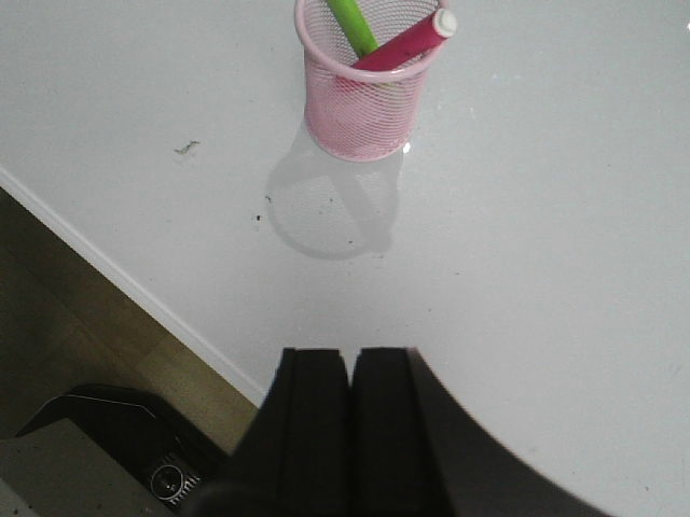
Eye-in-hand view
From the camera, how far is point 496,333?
Roughly 34.8 cm from the viewpoint.
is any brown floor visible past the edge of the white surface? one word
Yes
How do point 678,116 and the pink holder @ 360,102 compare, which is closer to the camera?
The nearer one is the pink holder @ 360,102.
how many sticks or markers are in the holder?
There are two in the holder.
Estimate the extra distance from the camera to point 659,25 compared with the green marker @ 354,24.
About 12.8 cm further away.
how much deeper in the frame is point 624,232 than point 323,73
Point 624,232 sits 7.4 cm further back.
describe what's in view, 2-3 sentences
A pink mesh cup holding a green and a red marker-like stick stands near the top of a white surface with a few small dark specks on it. The dark gripper fingers come in from the bottom, not holding anything. Brown floor and part of some dark equipment show at the lower left.
